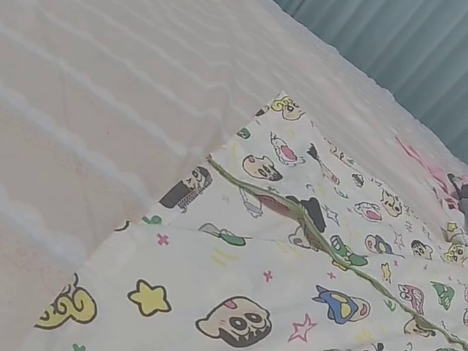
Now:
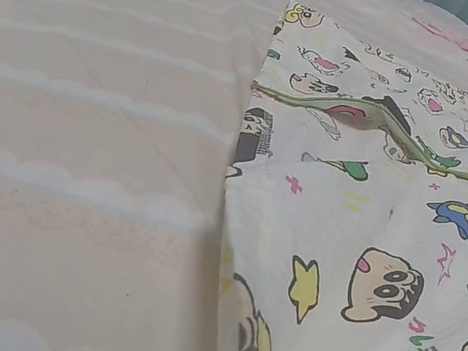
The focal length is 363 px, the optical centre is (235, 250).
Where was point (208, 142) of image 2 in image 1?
[132, 201]
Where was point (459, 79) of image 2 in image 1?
[411, 199]
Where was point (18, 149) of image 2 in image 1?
out of view
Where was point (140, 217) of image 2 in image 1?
[45, 247]
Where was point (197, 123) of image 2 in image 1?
[130, 183]
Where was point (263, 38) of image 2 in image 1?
[235, 121]
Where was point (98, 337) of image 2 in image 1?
out of view
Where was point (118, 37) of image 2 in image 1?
[104, 85]
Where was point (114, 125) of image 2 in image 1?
[61, 164]
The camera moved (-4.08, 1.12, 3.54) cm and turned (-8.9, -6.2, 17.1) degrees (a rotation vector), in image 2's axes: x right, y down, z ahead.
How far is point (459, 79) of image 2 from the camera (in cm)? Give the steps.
Same point in image 1: (411, 199)
Lens distortion: too large to triangulate
Depth by eye ≈ 49.1 cm
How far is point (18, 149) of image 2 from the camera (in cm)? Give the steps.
Same point in image 1: out of view, so can't triangulate
Depth by eye ≈ 16.3 cm
